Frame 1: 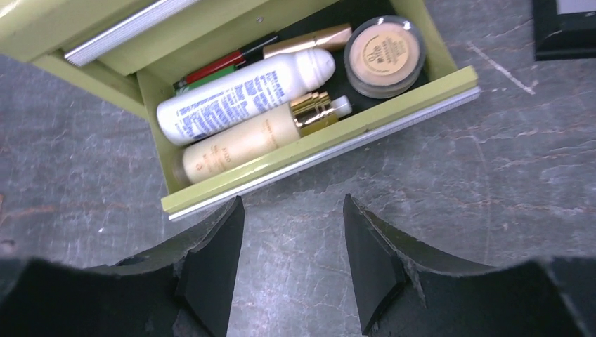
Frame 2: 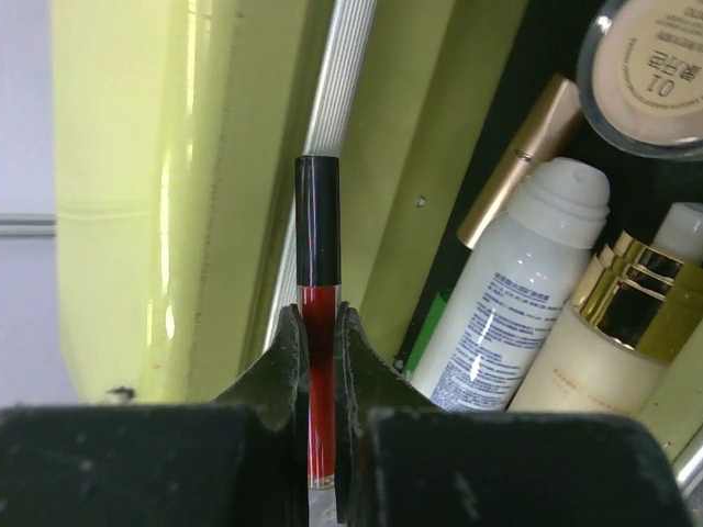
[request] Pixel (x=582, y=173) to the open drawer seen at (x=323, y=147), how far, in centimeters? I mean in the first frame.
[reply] 19.3cm.
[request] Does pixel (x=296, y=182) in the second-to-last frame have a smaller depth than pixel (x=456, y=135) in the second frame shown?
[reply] No.
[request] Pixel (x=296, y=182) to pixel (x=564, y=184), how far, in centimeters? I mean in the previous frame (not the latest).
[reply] 20.8cm.
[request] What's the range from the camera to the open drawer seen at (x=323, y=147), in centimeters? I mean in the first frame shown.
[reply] 21.4cm.
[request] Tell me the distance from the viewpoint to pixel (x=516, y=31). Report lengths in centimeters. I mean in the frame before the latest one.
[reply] 25.6cm.
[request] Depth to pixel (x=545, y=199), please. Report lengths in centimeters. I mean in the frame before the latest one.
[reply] 22.6cm.
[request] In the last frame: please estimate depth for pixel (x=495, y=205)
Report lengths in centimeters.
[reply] 20.4cm.
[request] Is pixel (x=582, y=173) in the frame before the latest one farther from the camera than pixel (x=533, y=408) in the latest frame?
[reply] Yes.
